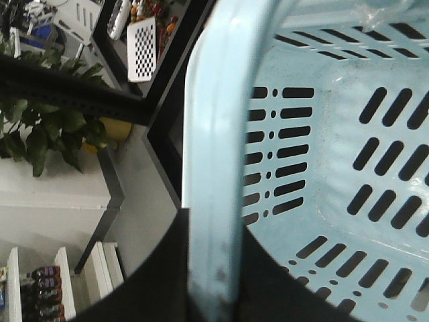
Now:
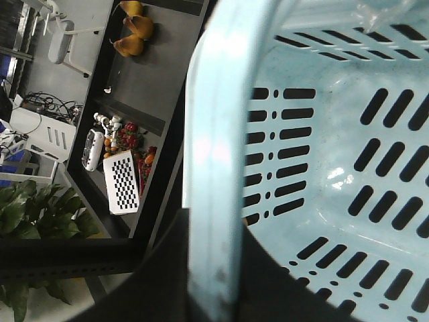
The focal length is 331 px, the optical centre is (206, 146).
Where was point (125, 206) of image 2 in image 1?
[142, 74]
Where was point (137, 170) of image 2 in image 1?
[158, 39]
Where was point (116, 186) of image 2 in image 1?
[137, 54]
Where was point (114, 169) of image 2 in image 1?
[136, 36]
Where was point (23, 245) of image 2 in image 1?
[49, 71]
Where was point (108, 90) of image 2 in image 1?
out of view
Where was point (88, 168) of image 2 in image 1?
[112, 35]
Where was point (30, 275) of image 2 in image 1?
[53, 99]
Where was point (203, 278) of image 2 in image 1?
moved
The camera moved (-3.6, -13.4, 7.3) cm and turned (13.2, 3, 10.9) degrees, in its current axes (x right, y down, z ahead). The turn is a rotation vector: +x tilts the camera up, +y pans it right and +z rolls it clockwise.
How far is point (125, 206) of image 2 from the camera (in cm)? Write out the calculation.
Match in image 1: (142, 74)
Lens distortion: small
With the camera's turn undone = (142, 74) rotated by (-13.2, -3, -10.9) degrees = (120, 165)
Disparity in y = 165 - 206 = -41 px
Pixels from centre = 165 - 146 = 19 px
Depth = (focal length · move down - pixels from centre · move ahead) / disparity = (331 · (-13.4) - 19 · 7.3) / (-41) = (-4435.4 - 138.7) / (-41) = -4574.1 / (-41) = 111.6 cm
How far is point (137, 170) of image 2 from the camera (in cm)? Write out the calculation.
Match in image 1: (158, 39)
Lens distortion: small
With the camera's turn undone = (158, 39) rotated by (-13.2, -3, -10.9) degrees = (131, 130)
Disparity in y = 130 - 170 = -40 px
Pixels from centre = 130 - 146 = -16 px
Depth = (focal length · move down - pixels from centre · move ahead) / disparity = (331 · (-13.4) - (-16) · 7.3) / (-40) = (-4435.4 - (-116.8)) / (-40) = -4318.6 / (-40) = 108.0 cm
